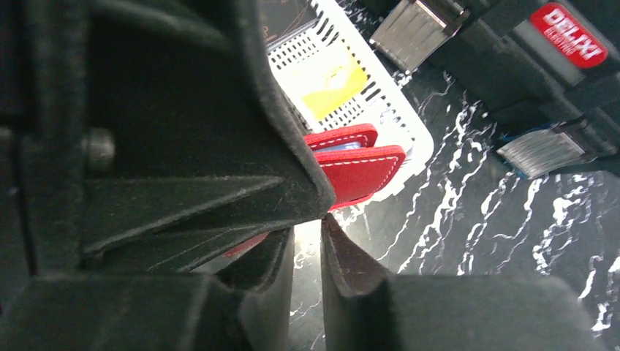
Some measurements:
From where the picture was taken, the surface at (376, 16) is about 39.8 cm away.
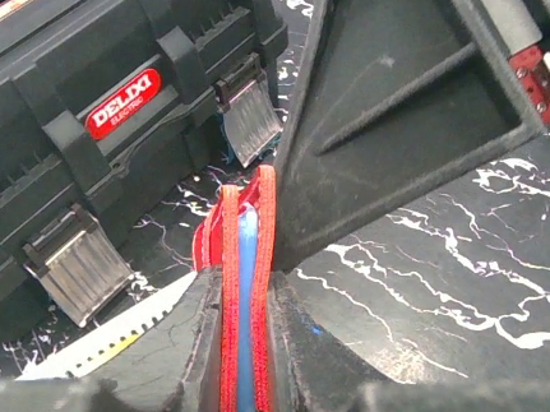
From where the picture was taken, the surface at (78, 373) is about 42.1 cm away.
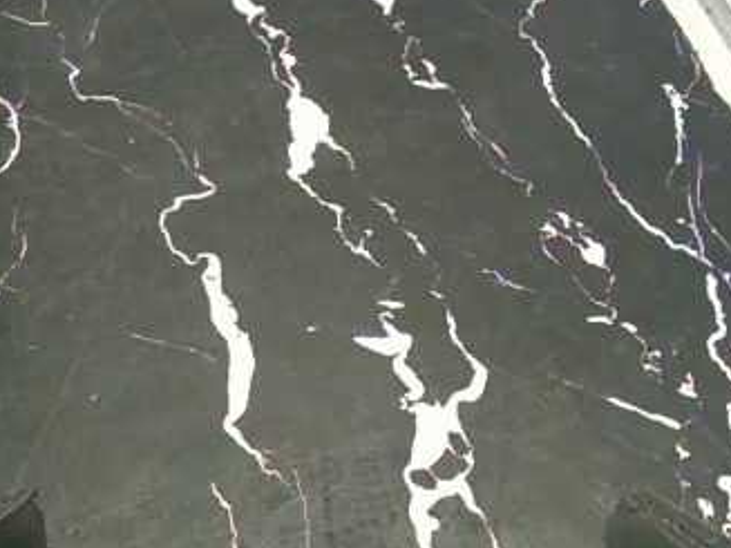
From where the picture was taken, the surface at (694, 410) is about 22.7 cm away.
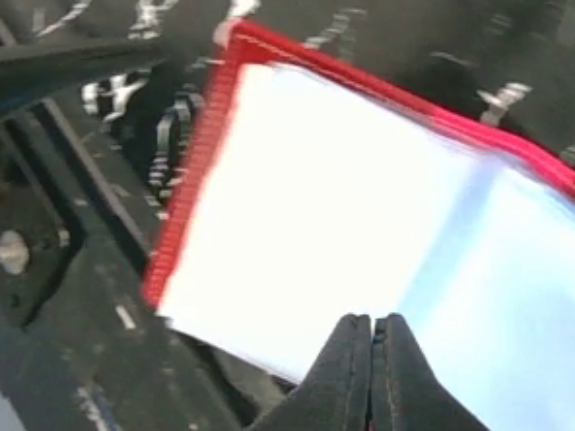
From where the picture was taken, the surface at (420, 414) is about 9.4 cm away.
